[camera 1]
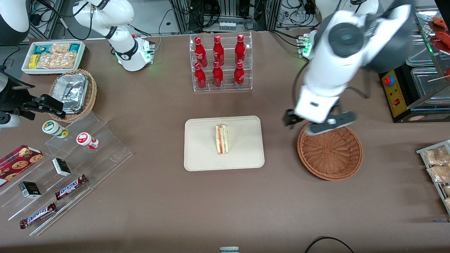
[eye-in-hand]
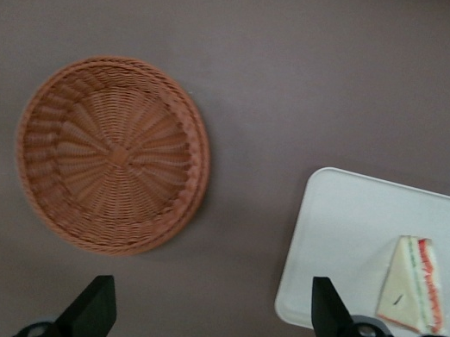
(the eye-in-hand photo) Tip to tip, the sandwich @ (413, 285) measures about 152 mm.
